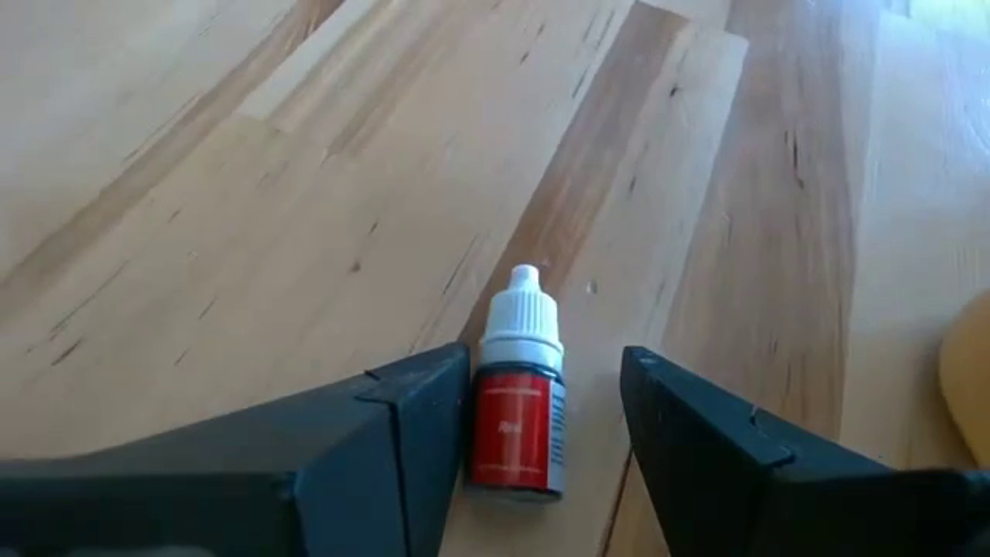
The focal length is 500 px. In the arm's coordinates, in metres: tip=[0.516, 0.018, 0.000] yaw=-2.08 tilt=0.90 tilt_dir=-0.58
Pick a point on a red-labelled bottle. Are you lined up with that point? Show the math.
Red-labelled bottle: pixel (517, 446)
Going straight down, the gripper lands at: (552, 365)
Error right in the image ≈ -0.009 m
Error up in the image ≈ -0.020 m
Image right, in the arm's axes = (cos(yaw), sin(yaw)) = (cos(-2.08), sin(-2.08)) = (-0.487, -0.873)
Image up, in the arm's axes = (-sin(yaw), cos(yaw)) = (0.873, -0.487)
Move = error right × image right + error up × image up = -0.009 × (-0.487, -0.873) + (-0.020) × (0.873, -0.487) = (-0.013, 0.018) m
Target = tip + move = (0.516, 0.018) + (-0.013, 0.018) = (0.503, 0.036) m
Distance to move = √((-0.013)² + 0.018²) = 0.022 m
Lined up (within 0.02 m)? 0.022 ≥ 0.02, so no
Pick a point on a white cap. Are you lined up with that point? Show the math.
White cap: pixel (520, 339)
Going straight down, the gripper lands at: (552, 365)
Error right in the image ≈ -0.008 m
Error up in the image ≈ 0.000 m
Image right, in the arm's axes = (cos(yaw), sin(yaw)) = (cos(-2.08), sin(-2.08)) = (-0.487, -0.873)
Image up, in the arm's axes = (-sin(yaw), cos(yaw)) = (0.873, -0.487)
Move = error right × image right + error up × image up = -0.008 × (-0.487, -0.873) + 0.000 × (0.873, -0.487) = (0.004, 0.007) m
Target = tip + move = (0.516, 0.018) + (0.004, 0.007) = (0.520, 0.025) m
Distance to move = √(0.004² + 0.007²) = 0.008 m
Lined up (within 0.02 m)? 0.008 < 0.02, so yes
